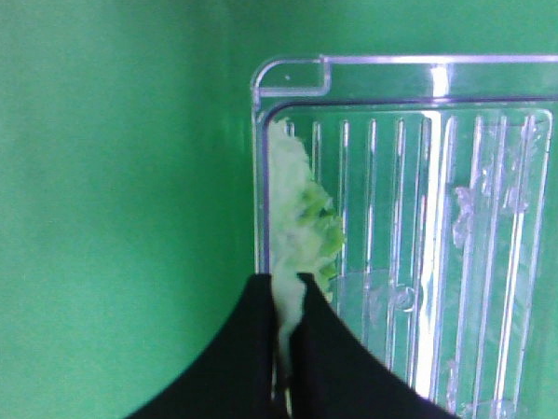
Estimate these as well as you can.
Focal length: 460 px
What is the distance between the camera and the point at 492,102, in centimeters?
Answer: Roughly 18.3 centimeters.
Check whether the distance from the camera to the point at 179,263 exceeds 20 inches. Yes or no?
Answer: No
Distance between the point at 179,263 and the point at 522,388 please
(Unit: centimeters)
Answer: roughly 16.9 centimeters
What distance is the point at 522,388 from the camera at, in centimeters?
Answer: Looks like 22.1 centimeters.
